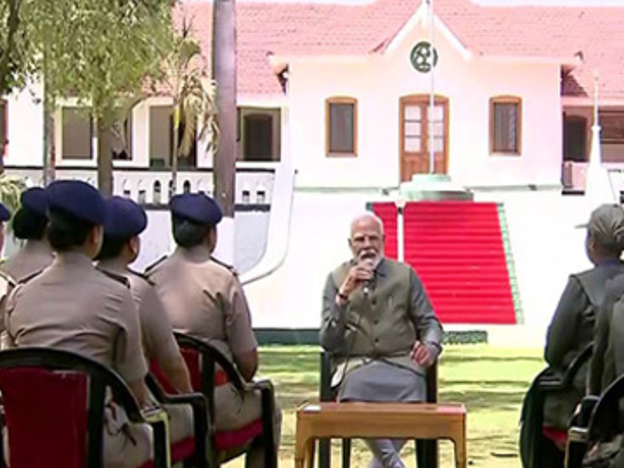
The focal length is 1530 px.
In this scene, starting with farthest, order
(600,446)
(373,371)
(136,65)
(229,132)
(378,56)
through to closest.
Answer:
(378,56)
(229,132)
(136,65)
(373,371)
(600,446)

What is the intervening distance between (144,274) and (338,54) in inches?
1163

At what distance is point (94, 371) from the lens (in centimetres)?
502

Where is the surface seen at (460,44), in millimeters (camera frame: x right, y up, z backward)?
(3425, 4386, -35471)

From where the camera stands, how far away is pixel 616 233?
6.54 metres

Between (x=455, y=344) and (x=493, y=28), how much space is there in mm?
21427

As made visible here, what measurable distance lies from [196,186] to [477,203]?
5468mm

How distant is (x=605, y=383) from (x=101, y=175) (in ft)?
80.4

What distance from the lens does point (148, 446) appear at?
212 inches

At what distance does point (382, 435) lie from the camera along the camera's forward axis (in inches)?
280

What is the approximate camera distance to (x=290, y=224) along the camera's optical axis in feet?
78.9

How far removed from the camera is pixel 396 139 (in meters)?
35.9

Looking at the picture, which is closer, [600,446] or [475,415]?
[600,446]

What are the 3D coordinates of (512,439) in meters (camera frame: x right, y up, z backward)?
(1.37, -1.40, -10.39)

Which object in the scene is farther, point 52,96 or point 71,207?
point 52,96

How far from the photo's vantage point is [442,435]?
23.2 ft

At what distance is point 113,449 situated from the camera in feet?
17.1

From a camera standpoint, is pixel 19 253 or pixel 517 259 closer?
pixel 19 253

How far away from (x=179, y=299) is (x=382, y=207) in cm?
2167

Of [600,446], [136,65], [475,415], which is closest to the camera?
[600,446]

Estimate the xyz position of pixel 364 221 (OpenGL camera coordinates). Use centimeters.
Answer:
(27, 7, -795)

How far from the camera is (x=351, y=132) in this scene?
118 feet

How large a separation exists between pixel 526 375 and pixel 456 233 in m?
11.1
